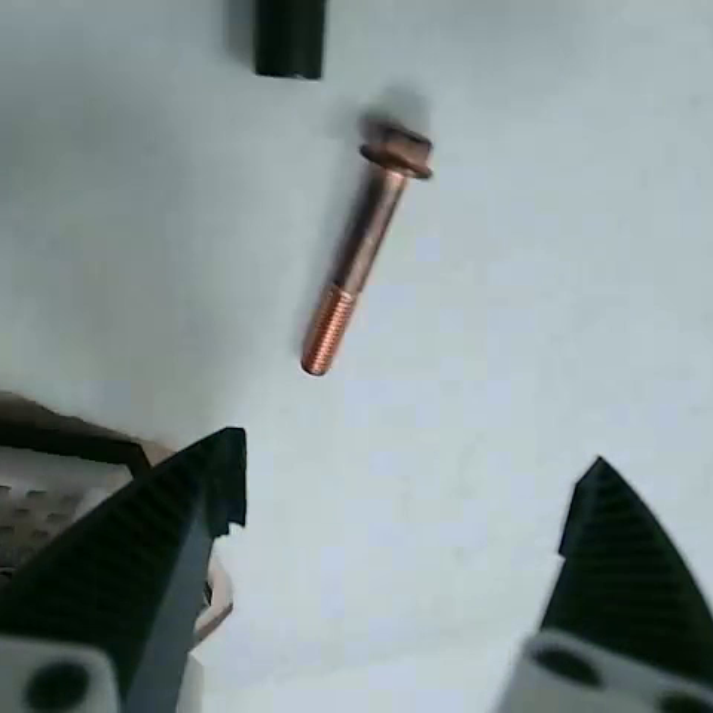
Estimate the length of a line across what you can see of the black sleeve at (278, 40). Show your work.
Physical size ~ 1.8 cm
Edge pixels: (253, 40), (324, 40)
Apparent size = 324 - 253 = 71 px
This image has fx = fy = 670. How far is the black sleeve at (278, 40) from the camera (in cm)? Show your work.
Distance from the camera = focal length * physical size / apparent size = 670 * 1.8 / 71 = 17.0 cm
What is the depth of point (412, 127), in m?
0.179
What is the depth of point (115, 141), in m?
0.178
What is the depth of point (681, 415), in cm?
21.5
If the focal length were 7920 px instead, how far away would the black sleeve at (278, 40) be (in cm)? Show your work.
Distance from the camera = focal length * physical size / apparent size = 7920 * 1.8 / 71 = 200.8 cm
